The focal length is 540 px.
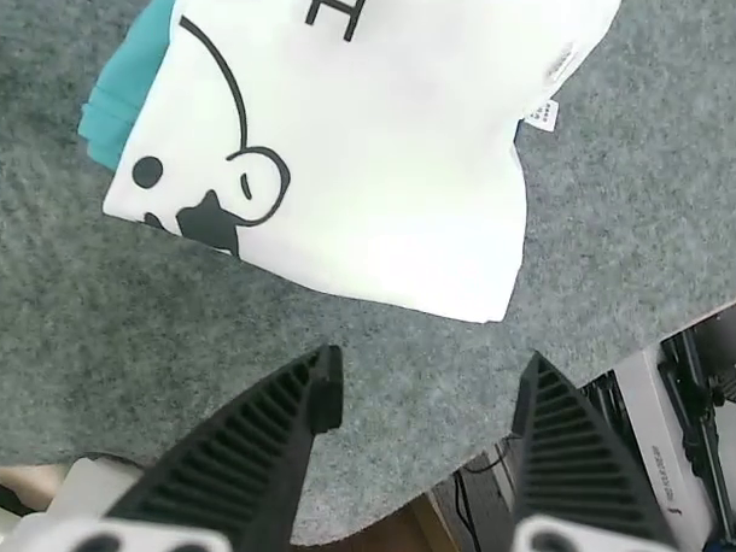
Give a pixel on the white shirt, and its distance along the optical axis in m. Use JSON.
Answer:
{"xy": [380, 128], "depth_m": 0.187}

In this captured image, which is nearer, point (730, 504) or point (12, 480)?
point (12, 480)

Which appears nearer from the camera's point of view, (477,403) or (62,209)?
(62,209)

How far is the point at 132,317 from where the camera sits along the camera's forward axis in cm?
24.1

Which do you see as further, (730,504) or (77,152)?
(730,504)

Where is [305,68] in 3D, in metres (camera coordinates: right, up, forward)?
(-0.021, 0.071, 0.185)

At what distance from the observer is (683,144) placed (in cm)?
29.4

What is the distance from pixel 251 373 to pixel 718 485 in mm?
1120

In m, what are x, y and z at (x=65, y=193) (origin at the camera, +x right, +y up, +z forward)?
(-0.129, 0.035, 0.237)

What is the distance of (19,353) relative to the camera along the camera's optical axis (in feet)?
0.770

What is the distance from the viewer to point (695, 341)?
3.270 ft

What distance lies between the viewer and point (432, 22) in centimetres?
18.4

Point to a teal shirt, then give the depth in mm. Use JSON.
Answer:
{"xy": [115, 98], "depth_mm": 198}

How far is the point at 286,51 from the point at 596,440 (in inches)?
6.03

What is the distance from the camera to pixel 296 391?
115mm

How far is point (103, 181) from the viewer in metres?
0.239

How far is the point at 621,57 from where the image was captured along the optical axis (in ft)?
0.917

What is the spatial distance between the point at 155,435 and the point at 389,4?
0.634 ft

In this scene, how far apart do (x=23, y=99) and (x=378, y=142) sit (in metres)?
0.154
